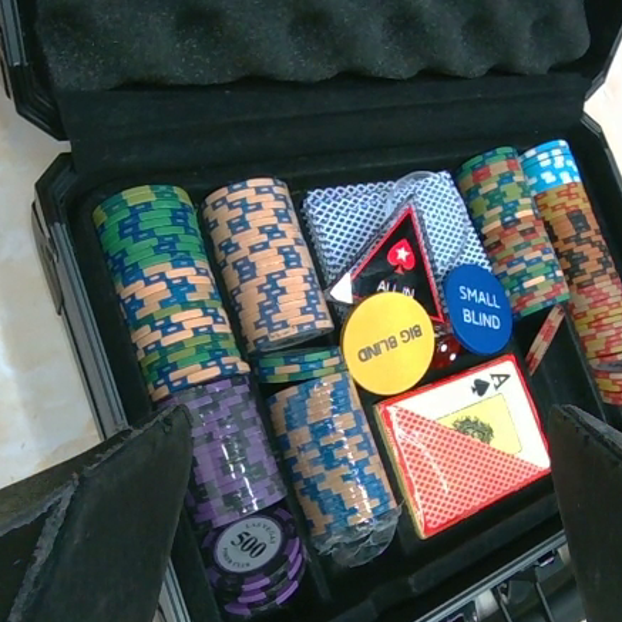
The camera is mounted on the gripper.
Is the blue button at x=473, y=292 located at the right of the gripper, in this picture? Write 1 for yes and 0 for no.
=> 1
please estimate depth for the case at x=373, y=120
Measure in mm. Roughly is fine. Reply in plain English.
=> Roughly 284 mm.
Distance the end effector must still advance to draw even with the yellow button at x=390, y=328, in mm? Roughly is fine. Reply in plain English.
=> About 107 mm.
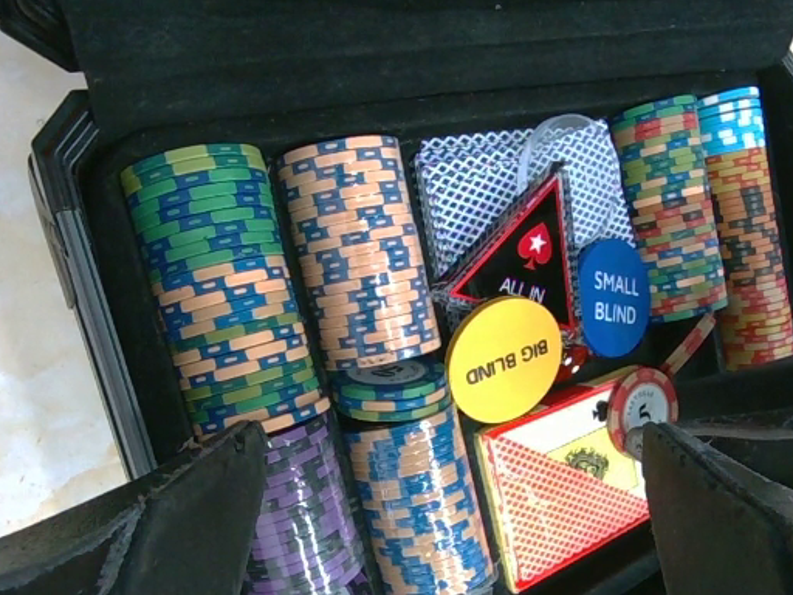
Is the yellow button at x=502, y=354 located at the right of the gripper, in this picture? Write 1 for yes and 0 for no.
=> 1
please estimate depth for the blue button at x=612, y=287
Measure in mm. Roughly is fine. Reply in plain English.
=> Roughly 273 mm.
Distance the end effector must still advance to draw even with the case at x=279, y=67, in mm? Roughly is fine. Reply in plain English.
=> About 86 mm.
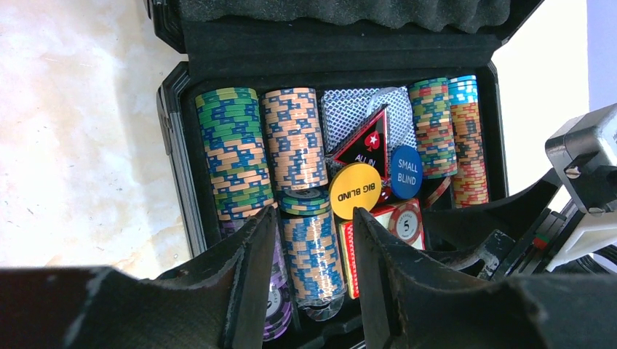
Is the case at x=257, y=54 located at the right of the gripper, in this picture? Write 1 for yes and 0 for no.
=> 0
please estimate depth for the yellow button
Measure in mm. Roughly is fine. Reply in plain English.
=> Roughly 248 mm.
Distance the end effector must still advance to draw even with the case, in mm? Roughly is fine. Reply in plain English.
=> About 88 mm.
